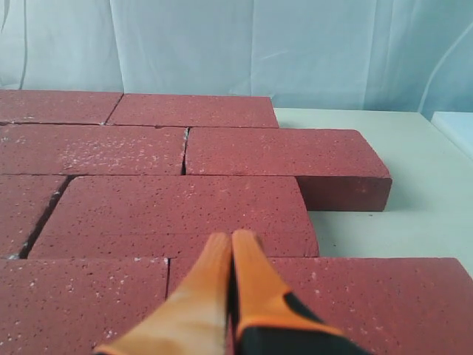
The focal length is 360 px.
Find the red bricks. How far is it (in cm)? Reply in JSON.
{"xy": [178, 208], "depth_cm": 35.0}
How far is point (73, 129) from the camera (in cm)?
47.5
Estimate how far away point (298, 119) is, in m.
0.654
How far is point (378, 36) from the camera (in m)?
0.649
